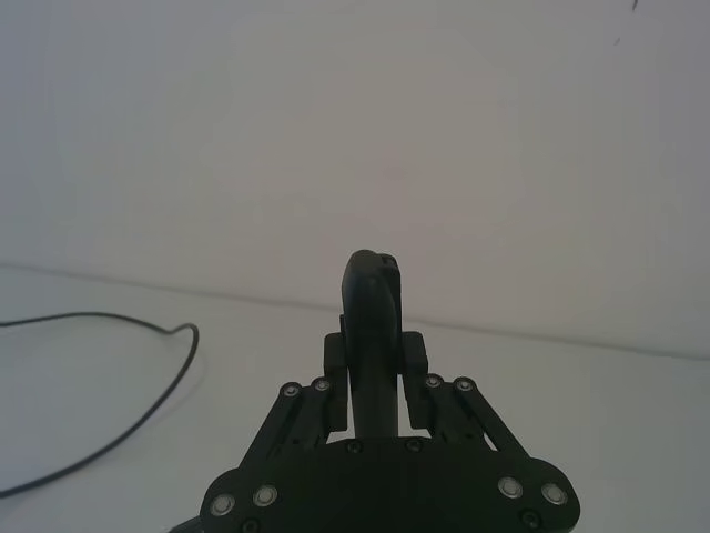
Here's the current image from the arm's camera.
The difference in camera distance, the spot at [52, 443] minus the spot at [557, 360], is -12.4 cm.
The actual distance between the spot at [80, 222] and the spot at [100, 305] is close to 13.0 cm.
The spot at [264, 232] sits 52.3 cm from the camera.
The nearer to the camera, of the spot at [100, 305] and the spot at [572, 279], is the spot at [572, 279].
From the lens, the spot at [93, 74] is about 48.4 cm away.
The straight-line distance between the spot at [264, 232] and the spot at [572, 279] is 35.0 cm.
